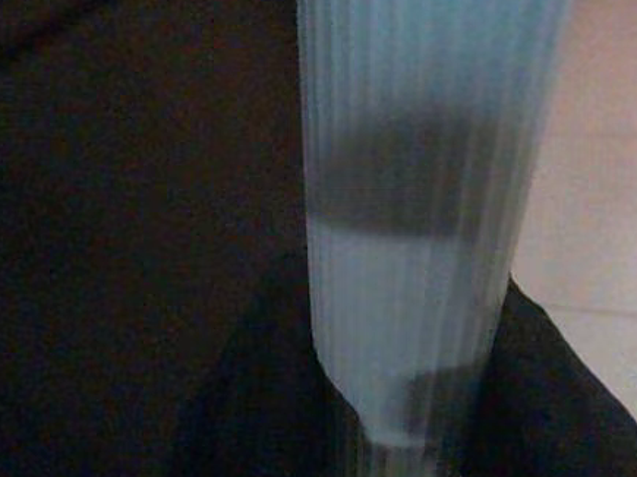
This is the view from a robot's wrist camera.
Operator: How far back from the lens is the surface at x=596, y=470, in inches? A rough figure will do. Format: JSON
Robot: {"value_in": 2}
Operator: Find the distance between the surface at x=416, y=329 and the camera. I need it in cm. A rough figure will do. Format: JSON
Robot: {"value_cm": 6}
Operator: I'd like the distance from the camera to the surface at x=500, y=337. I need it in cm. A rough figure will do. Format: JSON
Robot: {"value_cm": 7}
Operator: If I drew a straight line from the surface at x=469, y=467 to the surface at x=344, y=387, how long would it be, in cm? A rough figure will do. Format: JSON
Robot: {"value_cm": 2}
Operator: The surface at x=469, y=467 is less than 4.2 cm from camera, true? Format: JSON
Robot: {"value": false}
